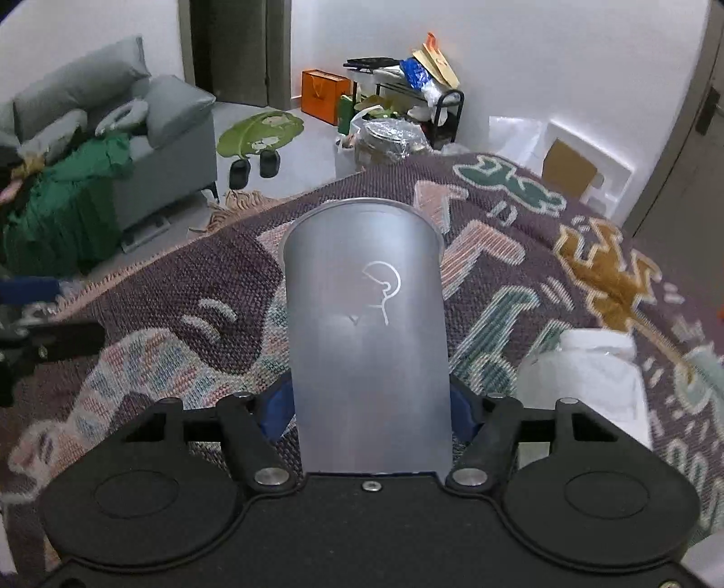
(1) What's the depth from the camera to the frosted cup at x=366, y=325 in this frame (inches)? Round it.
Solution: Around 4 in.
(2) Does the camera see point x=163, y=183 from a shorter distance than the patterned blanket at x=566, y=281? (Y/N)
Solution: N
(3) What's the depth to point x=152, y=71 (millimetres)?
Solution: Somewhere near 1319 mm.
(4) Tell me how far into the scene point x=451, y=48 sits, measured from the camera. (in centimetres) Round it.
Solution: About 134 cm.
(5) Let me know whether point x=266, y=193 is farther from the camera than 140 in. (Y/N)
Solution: N
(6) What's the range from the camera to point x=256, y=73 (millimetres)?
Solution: 2142 mm or so.
